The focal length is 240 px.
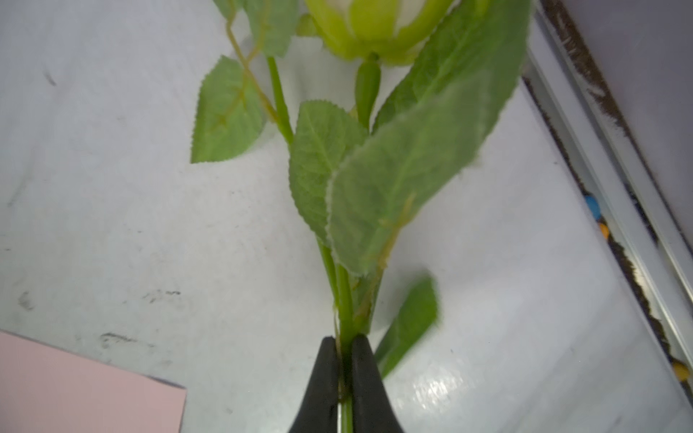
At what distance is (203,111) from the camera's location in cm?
11.7

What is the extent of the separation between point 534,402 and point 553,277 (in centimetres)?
5.3

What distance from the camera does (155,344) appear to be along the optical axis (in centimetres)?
12.9

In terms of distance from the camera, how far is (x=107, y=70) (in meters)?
0.13

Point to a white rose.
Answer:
[378,30]

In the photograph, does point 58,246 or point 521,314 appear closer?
point 521,314

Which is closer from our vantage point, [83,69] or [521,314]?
[521,314]

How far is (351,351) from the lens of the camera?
0.09 m

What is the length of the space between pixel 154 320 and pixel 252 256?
64mm

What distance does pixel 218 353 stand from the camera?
0.410 feet

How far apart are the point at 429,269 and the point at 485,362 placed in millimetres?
46

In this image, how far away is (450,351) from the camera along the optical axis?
0.11 m

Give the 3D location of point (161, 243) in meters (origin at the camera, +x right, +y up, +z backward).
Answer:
(-0.095, -0.016, -0.128)

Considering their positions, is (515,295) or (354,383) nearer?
(354,383)

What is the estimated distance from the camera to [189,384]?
0.417ft

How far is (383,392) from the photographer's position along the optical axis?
6.6 cm

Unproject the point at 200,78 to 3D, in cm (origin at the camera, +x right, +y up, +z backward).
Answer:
(-7.3, 6.3, -12.4)

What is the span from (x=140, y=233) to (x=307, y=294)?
9.5 centimetres
